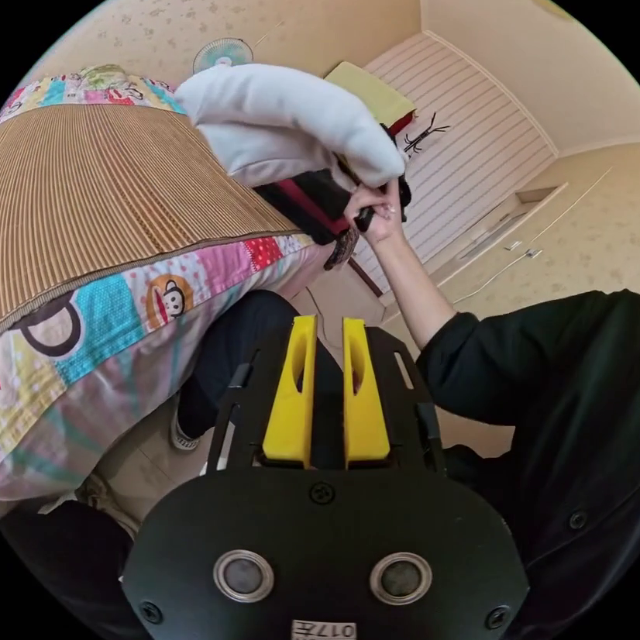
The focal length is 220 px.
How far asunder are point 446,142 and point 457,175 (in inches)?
14.96

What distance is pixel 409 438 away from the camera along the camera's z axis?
63 mm

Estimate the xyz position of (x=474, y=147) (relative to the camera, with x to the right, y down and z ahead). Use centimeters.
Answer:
(159.0, -183.3, 149.1)

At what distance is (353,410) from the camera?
73 mm

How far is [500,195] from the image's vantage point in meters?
1.693

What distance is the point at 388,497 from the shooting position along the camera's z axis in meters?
0.043

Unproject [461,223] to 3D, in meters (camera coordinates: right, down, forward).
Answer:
(1.583, -1.102, 2.010)

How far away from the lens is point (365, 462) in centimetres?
5.9

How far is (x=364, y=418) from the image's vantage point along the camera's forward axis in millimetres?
70

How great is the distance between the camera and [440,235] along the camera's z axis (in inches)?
84.85

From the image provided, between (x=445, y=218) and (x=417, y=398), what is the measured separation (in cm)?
264.4

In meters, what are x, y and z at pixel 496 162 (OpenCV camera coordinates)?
(1.882, -1.737, 1.498)

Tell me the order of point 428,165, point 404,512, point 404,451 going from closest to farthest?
point 404,512, point 404,451, point 428,165

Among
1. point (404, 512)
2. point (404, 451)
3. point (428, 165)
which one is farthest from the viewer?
point (428, 165)

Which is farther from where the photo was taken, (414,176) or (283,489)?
(414,176)

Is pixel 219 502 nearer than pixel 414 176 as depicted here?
Yes

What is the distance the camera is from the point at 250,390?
80 millimetres

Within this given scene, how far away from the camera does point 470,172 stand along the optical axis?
1.663 m

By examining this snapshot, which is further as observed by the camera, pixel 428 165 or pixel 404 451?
pixel 428 165

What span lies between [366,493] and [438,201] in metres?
2.640

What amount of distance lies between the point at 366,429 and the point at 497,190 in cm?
293.0

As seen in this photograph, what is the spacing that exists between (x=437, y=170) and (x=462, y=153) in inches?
14.07
